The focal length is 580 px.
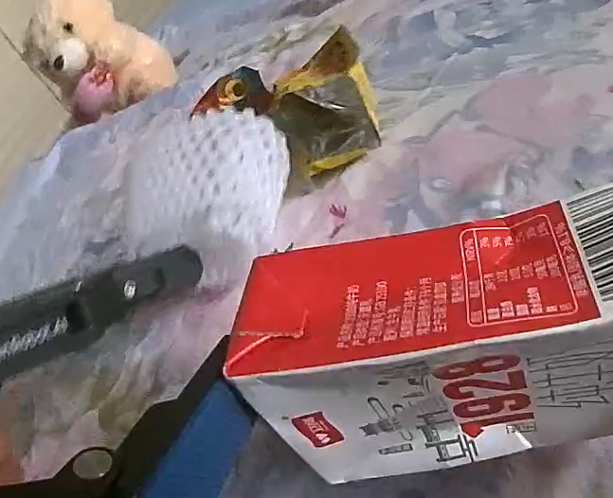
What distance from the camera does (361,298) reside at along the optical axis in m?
0.10

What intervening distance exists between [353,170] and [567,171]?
4.10 inches

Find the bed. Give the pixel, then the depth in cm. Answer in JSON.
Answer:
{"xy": [556, 62], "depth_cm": 22.4}

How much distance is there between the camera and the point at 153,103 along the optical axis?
0.54m

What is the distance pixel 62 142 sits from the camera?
2.106 feet

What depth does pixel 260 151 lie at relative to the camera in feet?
0.80

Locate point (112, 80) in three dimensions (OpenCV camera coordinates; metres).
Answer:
(-0.235, -0.183, 0.638)

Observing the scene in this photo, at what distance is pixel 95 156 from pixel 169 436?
20.18 inches

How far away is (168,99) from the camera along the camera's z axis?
518 mm

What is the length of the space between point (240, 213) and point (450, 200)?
0.09 m

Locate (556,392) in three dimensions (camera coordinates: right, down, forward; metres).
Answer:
(0.043, 0.026, 0.094)

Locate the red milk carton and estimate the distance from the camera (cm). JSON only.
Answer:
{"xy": [471, 338], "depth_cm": 8.9}

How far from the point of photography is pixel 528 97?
221mm

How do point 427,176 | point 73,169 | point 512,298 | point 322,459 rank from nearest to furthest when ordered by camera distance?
1. point 512,298
2. point 322,459
3. point 427,176
4. point 73,169

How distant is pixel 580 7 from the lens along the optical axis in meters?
0.24

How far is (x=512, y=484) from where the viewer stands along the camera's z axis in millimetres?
135

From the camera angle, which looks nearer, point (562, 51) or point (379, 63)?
point (562, 51)

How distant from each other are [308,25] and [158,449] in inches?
15.53

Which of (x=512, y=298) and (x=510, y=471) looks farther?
(x=510, y=471)
